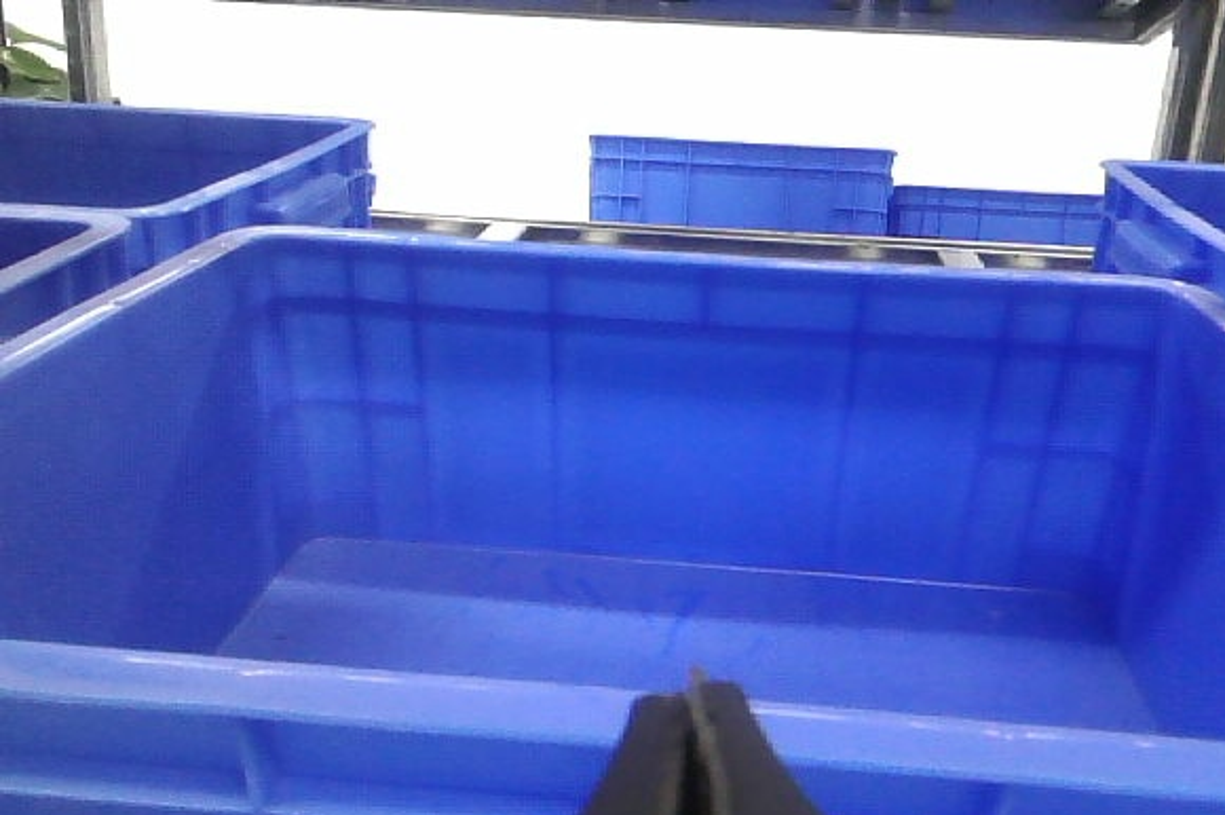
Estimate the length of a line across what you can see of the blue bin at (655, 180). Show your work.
True span ≈ 41.8 cm
Opposite edges: (592, 177), (889, 193)
Span in pixels = √((889 - 592)² + (193 - 177)²) = 297 px
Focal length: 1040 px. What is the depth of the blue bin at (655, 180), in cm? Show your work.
Depth = focal length × true span / span in pixels = 1040 × 41.8 / 297 = 146.4 cm
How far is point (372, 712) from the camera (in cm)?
18.6
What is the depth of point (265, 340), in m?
0.479
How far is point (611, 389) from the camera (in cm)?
48.9
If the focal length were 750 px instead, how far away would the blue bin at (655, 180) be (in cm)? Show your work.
Depth = focal length × true span / span in pixels = 750 × 41.8 / 297 = 105.6 cm
